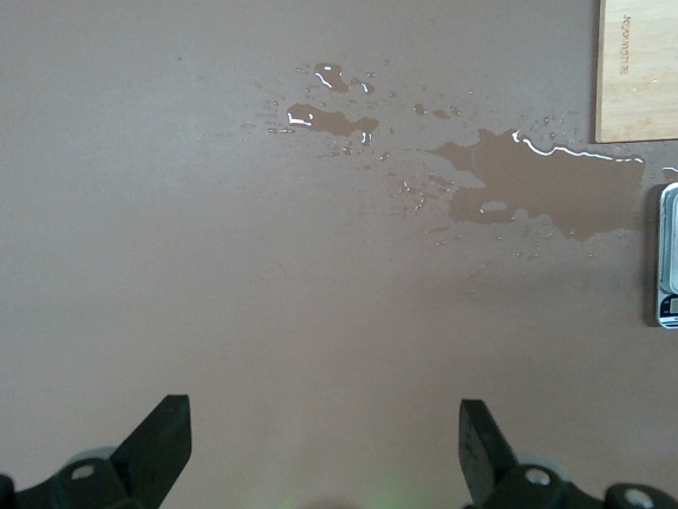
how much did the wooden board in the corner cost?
can't tell from the photo
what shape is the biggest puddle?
irregular, with wavy edges
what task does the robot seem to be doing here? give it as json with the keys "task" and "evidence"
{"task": "possibly wiping up a spill", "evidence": "clear liquid is puddled on the surface and the gripper is open above it"}
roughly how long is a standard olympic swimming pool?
50 metres
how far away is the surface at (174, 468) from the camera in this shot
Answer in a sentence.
The camera is 138 mm from the surface at (174, 468).
